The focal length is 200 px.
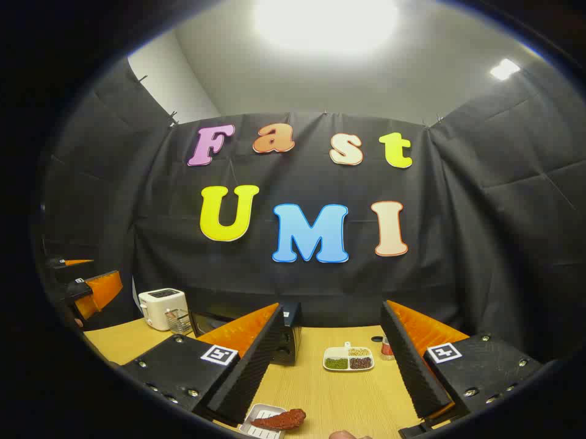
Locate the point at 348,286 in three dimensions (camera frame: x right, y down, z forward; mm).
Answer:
(231, 331, 773)

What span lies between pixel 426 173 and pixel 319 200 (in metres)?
0.620

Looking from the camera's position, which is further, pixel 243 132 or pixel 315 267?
pixel 243 132

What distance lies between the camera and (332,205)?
34.10 inches

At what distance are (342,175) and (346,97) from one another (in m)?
1.693

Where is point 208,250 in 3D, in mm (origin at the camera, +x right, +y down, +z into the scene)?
(-434, 173, 917)

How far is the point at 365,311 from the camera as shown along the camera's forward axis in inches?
28.80

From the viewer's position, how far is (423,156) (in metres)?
0.889

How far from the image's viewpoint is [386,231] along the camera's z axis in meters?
0.798

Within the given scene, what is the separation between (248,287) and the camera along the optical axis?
853 millimetres

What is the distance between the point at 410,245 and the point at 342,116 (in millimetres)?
922

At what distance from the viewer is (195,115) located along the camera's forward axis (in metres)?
1.842

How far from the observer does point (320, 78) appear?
5.326ft

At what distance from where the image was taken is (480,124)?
0.530 m

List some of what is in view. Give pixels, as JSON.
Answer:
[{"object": "small white tray", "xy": [266, 433]}, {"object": "small red container", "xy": [386, 347]}, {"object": "oven", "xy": [286, 335]}, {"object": "small clear glass", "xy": [179, 321]}]

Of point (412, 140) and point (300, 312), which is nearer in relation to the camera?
point (300, 312)

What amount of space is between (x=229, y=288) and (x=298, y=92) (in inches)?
91.80

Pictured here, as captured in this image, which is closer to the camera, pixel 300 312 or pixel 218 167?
pixel 300 312
